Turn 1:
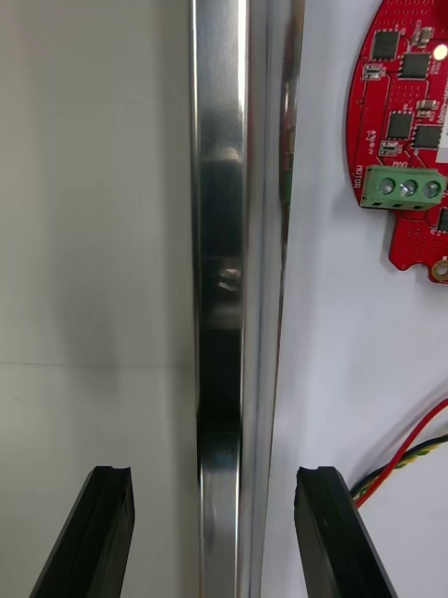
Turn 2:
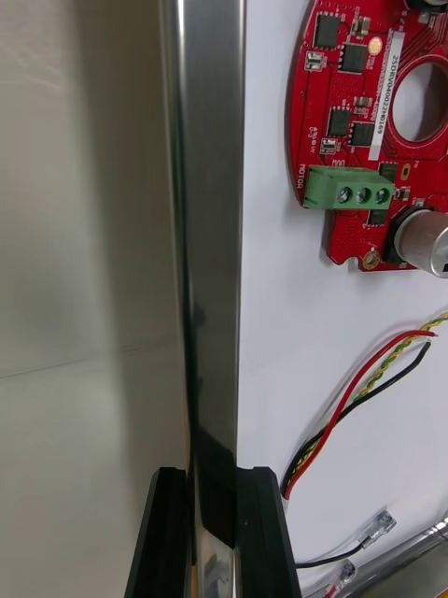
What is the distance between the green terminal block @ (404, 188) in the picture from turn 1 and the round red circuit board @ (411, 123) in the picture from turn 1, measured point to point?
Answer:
2.0 cm
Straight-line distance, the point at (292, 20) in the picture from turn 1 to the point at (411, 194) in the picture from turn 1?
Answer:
5.1 cm
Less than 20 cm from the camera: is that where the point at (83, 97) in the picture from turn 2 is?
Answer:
Yes
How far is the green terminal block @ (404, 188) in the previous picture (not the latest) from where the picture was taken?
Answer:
8.6 cm
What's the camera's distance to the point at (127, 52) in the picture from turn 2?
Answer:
9.6 cm
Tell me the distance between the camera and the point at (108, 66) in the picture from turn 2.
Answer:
9.6 cm
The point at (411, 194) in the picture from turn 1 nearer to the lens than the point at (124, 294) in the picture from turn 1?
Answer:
Yes
